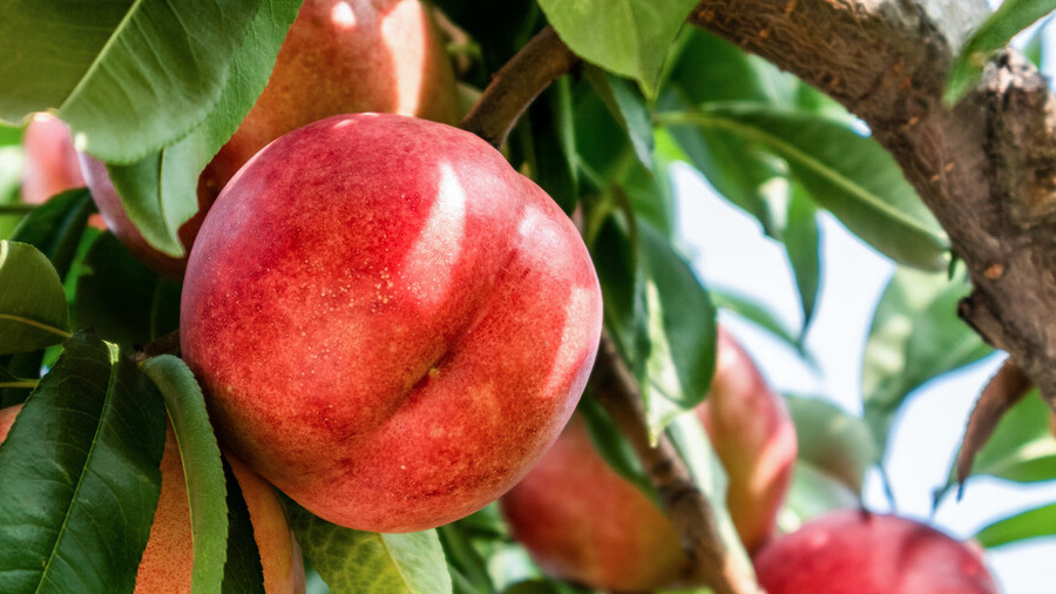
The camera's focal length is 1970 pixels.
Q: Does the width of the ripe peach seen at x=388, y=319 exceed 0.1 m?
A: No
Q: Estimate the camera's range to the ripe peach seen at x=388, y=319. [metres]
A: The camera is 0.333 m from the ripe peach seen at x=388, y=319.
